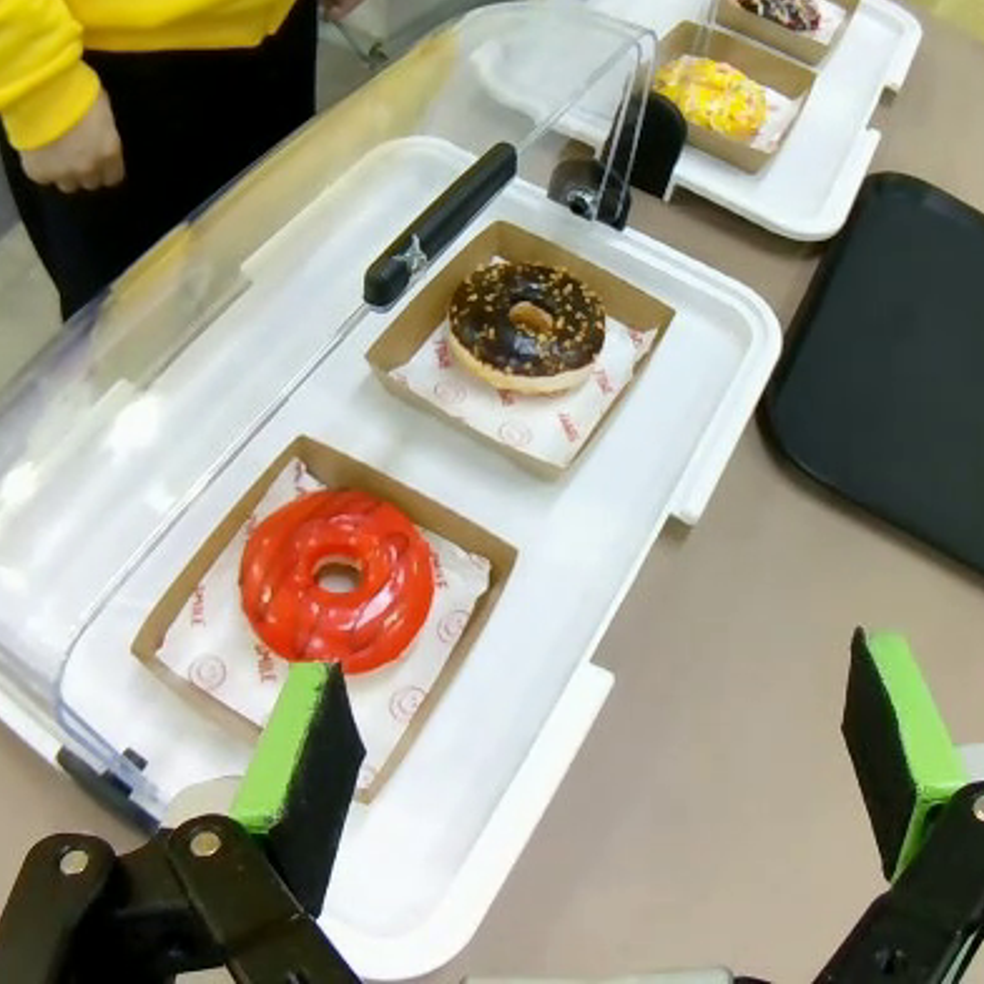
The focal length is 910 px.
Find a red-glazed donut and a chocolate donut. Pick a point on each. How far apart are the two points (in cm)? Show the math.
Red-glazed donut: at (365, 626), depth ≈ 39.3 cm
Chocolate donut: at (525, 325), depth ≈ 52.4 cm
Difference across the image ≈ 16.0 cm
Depth difference = 52.4 − 39.3 = 13.1 cm
Total distance = √(difference across the image² + depth difference²) = √(16.0² + 13.1²) = 20.7 cm
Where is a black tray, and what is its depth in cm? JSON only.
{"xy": [945, 392], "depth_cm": 58.6}
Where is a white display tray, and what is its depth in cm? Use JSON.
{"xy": [425, 852], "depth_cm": 36.6}
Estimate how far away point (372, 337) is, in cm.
49.6
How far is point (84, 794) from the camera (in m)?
0.359
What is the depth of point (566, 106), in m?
0.405
